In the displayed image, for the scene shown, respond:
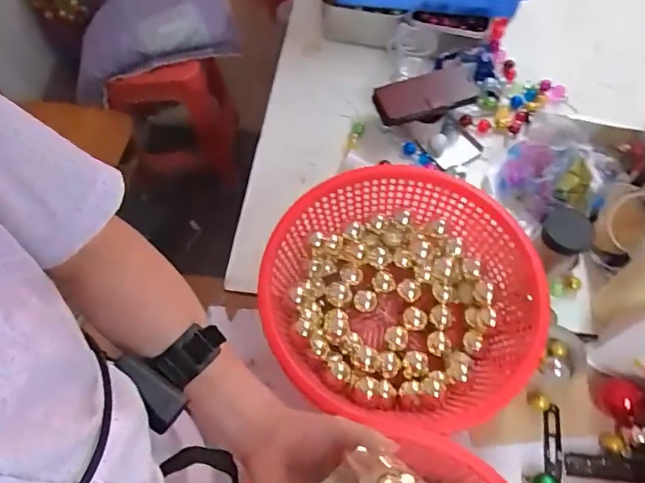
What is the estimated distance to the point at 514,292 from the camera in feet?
2.35

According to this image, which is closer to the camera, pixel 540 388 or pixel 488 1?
pixel 540 388

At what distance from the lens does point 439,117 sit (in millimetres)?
889

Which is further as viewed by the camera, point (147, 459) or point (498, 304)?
point (498, 304)

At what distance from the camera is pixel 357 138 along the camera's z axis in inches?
36.95

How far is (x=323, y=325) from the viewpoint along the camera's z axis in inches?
27.92

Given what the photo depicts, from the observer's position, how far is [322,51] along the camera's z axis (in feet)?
3.52

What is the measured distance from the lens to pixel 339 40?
1.06 meters

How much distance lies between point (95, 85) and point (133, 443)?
4.041 ft

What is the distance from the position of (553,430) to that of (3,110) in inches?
28.46

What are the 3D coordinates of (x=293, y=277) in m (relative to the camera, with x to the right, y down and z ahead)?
(-0.041, 0.052, 0.733)

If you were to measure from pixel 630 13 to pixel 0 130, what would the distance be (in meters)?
1.48

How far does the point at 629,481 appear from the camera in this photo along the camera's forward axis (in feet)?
2.19

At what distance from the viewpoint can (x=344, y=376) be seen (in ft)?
2.22

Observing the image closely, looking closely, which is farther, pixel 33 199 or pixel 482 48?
pixel 482 48

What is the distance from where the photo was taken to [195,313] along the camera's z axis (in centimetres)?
46.8

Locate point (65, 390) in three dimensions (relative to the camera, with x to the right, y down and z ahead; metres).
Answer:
(-0.160, 0.093, 0.317)

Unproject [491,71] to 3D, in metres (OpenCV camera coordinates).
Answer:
(0.316, -0.318, 0.949)

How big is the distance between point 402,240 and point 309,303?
0.611ft

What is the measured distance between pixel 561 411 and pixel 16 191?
0.69 metres

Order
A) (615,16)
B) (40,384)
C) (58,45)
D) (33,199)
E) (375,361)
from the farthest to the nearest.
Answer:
(58,45) → (615,16) → (375,361) → (33,199) → (40,384)

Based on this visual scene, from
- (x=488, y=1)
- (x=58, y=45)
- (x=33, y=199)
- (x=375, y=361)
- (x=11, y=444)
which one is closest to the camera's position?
(x=11, y=444)

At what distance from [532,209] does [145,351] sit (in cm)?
67.0
